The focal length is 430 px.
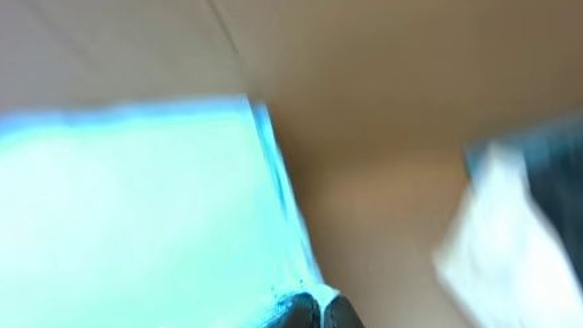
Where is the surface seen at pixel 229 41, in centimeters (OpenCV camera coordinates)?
(-6.0, -11.9, 42.4)

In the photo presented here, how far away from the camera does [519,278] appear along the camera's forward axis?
0.462 m

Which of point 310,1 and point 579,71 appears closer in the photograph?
point 310,1

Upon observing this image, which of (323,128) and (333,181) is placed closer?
(323,128)

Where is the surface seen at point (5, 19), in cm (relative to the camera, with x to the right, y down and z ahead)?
(-25.0, -12.7, 39.1)

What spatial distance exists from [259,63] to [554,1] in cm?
30.0

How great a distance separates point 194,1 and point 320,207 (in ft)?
1.128

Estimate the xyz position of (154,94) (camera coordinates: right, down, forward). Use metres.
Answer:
(-0.148, -0.075, 0.479)

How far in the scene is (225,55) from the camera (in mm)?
437

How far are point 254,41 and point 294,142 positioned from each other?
17.4 cm

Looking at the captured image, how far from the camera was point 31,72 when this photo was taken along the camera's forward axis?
0.443m

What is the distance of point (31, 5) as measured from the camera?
1.249 feet

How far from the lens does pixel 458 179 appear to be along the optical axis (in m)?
0.588

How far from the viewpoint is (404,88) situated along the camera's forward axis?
1.619 ft

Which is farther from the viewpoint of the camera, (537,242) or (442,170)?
(442,170)

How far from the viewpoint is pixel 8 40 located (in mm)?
410

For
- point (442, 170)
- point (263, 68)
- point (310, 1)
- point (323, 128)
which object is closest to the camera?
point (310, 1)

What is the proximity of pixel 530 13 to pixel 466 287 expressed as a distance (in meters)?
0.307

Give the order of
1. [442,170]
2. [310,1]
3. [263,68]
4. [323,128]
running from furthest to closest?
[442,170] > [323,128] > [263,68] > [310,1]

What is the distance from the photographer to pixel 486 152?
56.9cm

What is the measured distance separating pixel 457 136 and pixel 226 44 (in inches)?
13.34

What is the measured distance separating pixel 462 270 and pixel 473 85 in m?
0.221

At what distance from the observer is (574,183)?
0.477m
